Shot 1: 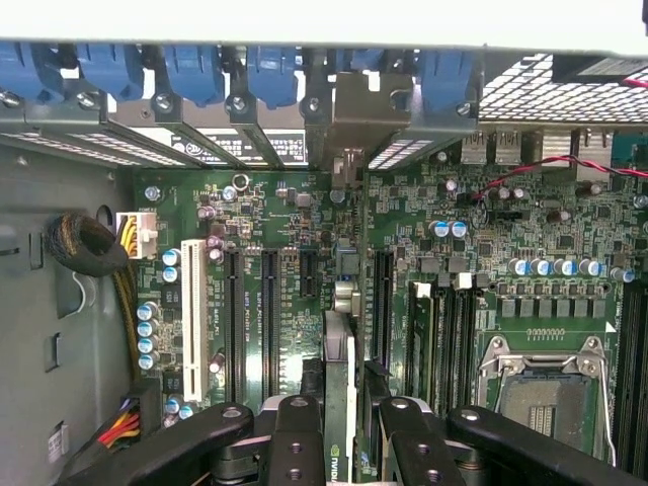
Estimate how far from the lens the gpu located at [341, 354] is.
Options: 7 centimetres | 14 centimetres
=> 14 centimetres
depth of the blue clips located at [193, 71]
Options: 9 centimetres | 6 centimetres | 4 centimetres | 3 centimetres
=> 9 centimetres
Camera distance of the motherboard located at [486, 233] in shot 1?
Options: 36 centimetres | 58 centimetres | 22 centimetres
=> 22 centimetres
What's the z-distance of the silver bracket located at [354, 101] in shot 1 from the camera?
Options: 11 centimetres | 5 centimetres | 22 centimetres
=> 11 centimetres
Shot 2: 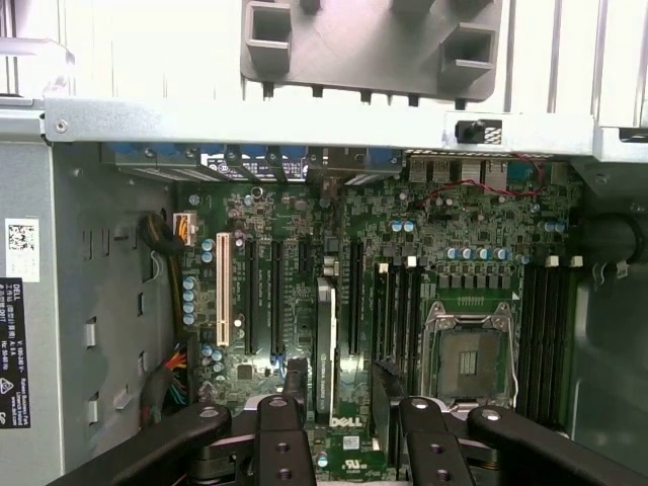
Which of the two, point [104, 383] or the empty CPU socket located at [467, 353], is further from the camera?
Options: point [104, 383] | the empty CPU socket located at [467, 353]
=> the empty CPU socket located at [467, 353]
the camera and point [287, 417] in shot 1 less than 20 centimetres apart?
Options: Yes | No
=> Yes
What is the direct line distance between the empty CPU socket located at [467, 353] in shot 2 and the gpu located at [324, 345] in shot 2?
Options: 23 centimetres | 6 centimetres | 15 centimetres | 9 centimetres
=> 15 centimetres
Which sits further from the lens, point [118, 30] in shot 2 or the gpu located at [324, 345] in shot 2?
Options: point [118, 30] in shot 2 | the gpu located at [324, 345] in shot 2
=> point [118, 30] in shot 2
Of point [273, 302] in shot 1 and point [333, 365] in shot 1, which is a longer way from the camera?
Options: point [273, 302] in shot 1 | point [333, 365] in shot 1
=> point [273, 302] in shot 1
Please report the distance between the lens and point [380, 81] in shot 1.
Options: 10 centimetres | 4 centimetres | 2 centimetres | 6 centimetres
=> 10 centimetres
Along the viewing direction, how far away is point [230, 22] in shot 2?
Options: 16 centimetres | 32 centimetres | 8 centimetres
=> 32 centimetres
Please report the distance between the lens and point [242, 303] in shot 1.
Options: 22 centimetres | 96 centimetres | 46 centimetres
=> 22 centimetres
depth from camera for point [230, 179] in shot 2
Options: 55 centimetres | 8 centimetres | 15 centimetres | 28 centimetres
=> 28 centimetres
